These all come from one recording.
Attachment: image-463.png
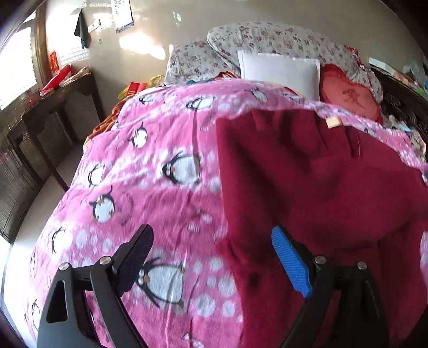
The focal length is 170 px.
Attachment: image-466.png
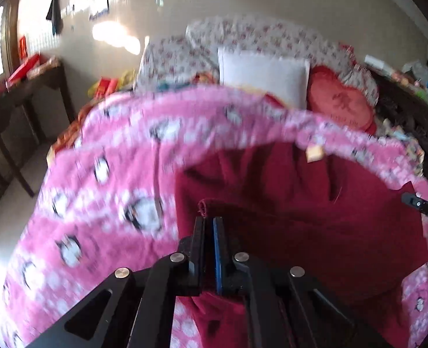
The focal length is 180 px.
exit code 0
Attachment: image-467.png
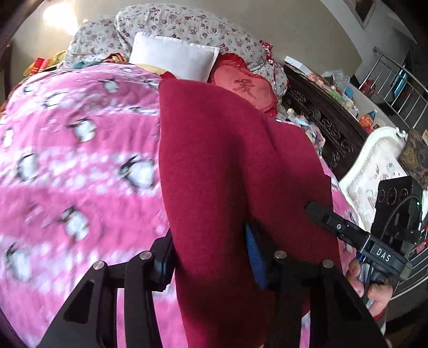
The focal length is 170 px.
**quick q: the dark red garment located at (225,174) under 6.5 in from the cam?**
Yes.

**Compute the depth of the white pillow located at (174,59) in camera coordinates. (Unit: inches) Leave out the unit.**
20.9

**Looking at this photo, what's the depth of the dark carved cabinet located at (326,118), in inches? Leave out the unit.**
32.1

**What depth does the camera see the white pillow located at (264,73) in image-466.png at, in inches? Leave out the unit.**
23.4

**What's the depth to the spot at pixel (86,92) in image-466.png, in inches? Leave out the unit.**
43.3

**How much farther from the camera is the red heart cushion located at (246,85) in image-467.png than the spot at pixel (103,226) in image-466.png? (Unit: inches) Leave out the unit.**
20.8

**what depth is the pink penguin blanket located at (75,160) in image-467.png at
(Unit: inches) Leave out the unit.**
6.7

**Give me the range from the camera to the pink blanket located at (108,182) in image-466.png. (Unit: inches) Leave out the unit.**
8.5

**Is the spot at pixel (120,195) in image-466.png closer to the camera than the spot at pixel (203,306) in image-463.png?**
No.

